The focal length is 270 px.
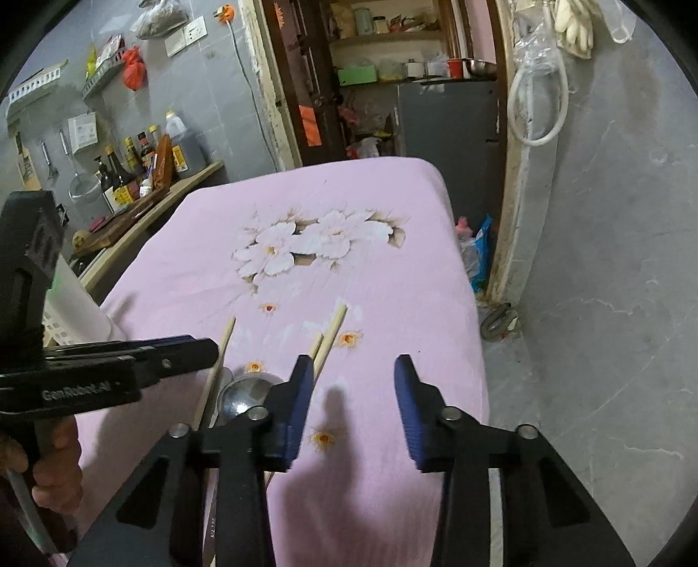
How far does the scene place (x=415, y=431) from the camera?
78mm

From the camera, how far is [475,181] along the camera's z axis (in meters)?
1.039

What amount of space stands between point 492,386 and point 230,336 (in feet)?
3.033

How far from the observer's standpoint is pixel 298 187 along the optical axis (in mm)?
381

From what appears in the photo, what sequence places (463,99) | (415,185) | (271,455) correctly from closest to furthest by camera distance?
1. (271,455)
2. (415,185)
3. (463,99)

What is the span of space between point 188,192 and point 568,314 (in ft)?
3.819

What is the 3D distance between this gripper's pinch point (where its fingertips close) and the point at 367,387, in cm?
2.3

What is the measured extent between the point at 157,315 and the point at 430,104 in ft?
3.619

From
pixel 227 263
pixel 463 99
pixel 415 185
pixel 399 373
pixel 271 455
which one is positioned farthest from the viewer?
pixel 463 99

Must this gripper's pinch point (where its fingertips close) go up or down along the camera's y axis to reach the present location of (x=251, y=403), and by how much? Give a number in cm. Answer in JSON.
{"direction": "down", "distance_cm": 2.7}

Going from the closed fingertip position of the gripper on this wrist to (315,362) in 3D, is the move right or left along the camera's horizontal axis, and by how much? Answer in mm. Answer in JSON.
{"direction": "left", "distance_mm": 23}

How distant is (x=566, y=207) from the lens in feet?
1.790

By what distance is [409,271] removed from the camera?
0.209 meters

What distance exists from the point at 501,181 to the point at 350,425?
0.940 m

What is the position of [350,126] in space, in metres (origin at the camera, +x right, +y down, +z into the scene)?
(-0.005, -1.125, 1.543)

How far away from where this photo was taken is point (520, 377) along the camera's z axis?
80.6cm

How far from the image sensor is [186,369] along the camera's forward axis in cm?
12.4

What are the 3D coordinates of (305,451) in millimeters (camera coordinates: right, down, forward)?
(-24, 82, 121)

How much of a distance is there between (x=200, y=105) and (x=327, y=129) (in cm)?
85.0

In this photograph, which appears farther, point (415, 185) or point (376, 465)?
point (415, 185)

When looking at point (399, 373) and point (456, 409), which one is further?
point (399, 373)

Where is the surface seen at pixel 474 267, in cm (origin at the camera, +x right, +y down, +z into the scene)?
(53.6, -11.6, 107.5)

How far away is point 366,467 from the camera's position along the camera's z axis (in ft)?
0.366

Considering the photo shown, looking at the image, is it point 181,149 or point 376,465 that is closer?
point 376,465

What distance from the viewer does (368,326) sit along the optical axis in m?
0.175

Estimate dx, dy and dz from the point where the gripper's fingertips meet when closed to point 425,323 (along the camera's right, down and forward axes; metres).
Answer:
(0.047, -0.017, 0.040)

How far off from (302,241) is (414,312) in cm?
14.9
